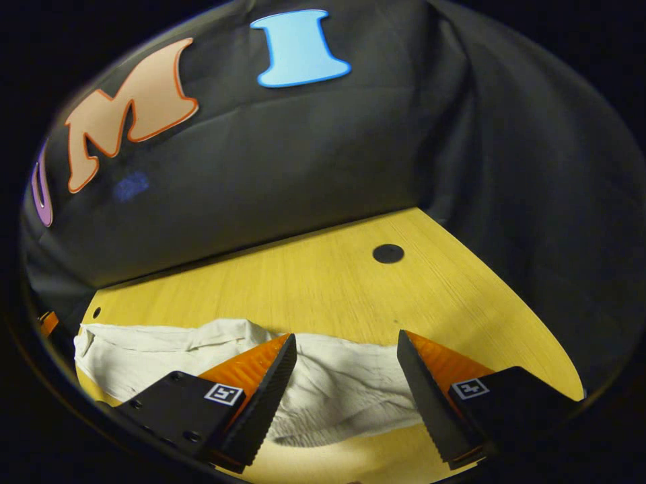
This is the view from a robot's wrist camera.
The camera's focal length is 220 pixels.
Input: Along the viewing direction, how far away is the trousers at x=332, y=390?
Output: 16.9 cm.
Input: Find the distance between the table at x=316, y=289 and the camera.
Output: 32.3 cm.
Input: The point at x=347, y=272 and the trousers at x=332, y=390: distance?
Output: 21.1 cm.
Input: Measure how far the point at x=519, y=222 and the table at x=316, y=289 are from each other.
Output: 54.0 cm.
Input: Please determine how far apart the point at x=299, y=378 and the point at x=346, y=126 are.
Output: 43.0 cm.
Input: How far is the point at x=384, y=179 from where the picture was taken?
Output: 41.1 cm.
